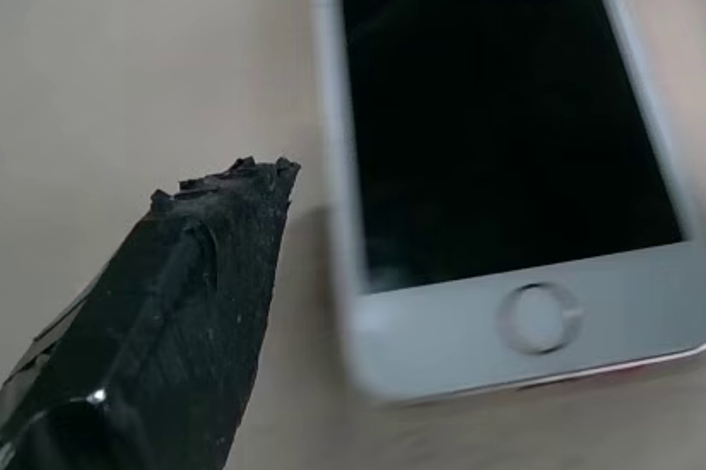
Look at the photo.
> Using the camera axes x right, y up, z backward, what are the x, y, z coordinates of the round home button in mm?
(14, -25, -95)
